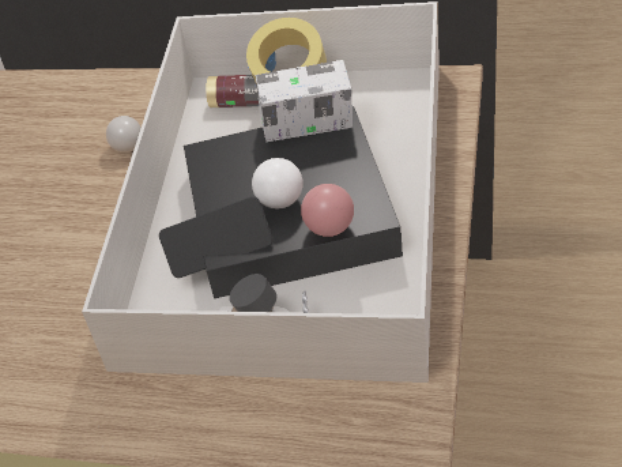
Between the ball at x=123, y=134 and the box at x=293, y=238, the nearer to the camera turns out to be the box.
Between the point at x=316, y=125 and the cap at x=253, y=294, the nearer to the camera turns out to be the cap at x=253, y=294.
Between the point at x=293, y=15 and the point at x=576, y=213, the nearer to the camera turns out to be the point at x=293, y=15.
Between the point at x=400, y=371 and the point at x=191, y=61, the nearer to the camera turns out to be the point at x=400, y=371.
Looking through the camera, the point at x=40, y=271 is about 1.4 metres away.
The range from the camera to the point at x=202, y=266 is 1.3 metres.
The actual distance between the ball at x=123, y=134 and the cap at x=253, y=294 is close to 0.4 metres.
